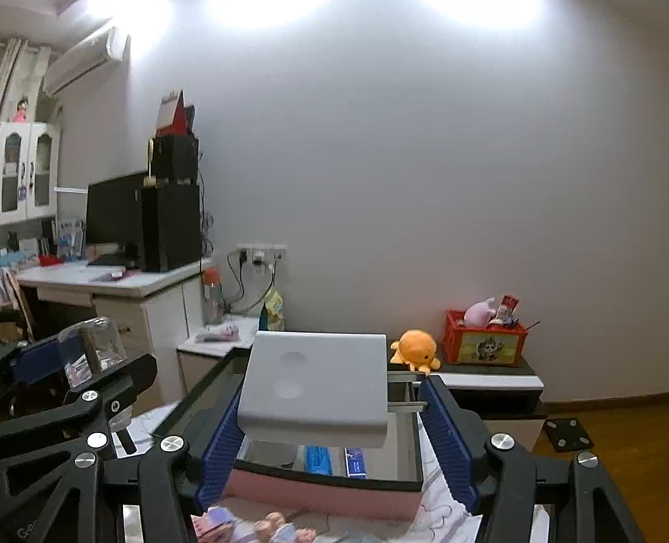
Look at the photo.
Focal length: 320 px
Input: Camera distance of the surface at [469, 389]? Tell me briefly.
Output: It's about 1.01 m away.
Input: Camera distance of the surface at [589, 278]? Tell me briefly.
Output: It's about 1.21 m away.
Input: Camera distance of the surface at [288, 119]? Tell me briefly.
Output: It's about 1.31 m away.
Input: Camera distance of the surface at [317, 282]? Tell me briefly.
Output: It's about 1.43 m away.
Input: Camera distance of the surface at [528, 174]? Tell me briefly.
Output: It's about 1.19 m away.
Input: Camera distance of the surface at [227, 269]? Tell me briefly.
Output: It's about 1.48 m away.
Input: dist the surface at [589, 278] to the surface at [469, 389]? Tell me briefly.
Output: 0.91 m
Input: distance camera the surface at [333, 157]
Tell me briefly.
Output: About 1.32 m.
